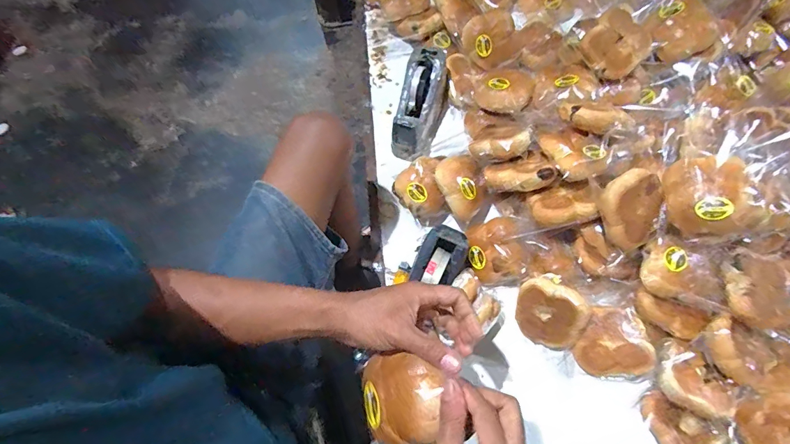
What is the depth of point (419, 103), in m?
0.742
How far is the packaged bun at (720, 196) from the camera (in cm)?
56.9
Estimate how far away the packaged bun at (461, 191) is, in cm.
71.0
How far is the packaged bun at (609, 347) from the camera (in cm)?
63.4
